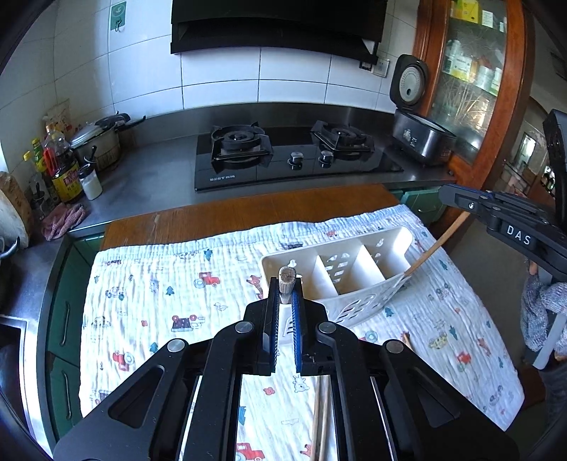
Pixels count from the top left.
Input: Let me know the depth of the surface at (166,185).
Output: approximately 55.3 centimeters
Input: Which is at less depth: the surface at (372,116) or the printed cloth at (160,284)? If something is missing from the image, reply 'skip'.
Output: the printed cloth at (160,284)
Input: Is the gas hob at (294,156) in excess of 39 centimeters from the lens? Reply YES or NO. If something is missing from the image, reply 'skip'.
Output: YES
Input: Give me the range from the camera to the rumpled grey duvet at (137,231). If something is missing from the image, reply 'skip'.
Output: skip
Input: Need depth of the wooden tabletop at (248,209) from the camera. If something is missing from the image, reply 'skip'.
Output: approximately 48.9 centimeters
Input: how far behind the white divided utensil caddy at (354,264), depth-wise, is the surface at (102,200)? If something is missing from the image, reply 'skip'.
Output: approximately 21.3 centimeters
